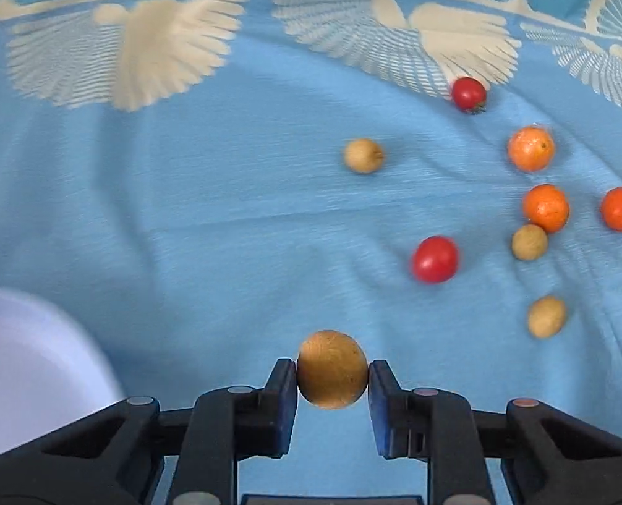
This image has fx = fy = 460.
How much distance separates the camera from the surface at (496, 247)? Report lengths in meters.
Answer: 0.300 m
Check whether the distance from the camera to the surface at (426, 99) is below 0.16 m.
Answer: no
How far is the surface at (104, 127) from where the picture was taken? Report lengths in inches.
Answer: 12.2 in
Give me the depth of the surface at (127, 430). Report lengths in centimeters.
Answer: 7.9 cm
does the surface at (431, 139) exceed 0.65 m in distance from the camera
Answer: no
